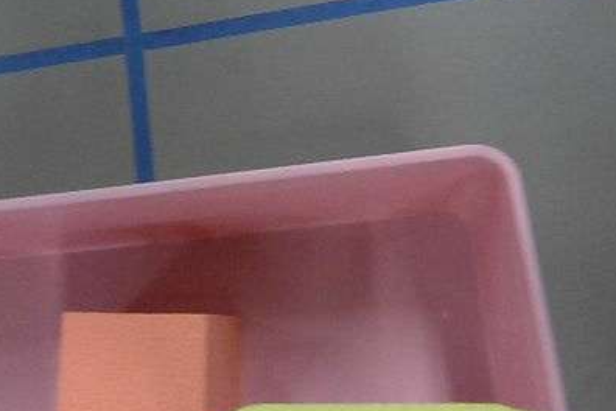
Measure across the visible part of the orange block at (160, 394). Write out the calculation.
Physical size ≈ 7.8 cm
Edge pixels: (60, 391), (238, 398)
Apparent size = √((238 - 60)² + (398 - 391)²) = 178 px
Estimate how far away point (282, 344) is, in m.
0.340
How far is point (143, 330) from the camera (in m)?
0.291
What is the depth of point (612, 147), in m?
0.347
